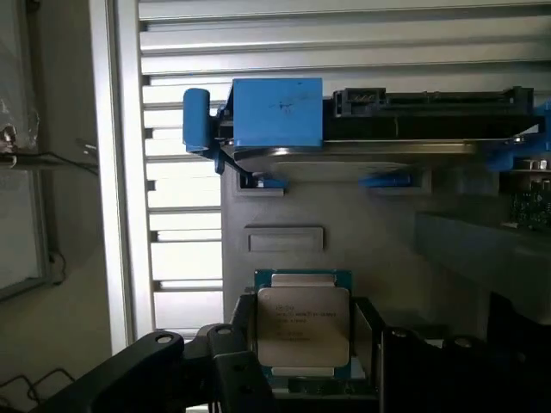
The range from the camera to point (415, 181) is 21.9 cm.
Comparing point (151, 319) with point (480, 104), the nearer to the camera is point (480, 104).
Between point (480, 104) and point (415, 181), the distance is 12.2 cm.
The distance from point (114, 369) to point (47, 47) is 130.6 cm.
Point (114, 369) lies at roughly 8.4 cm from the camera.
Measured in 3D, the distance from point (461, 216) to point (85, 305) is 121.4 cm.
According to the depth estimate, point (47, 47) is 105.6 cm from the camera.
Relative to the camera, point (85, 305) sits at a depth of 112.9 cm.
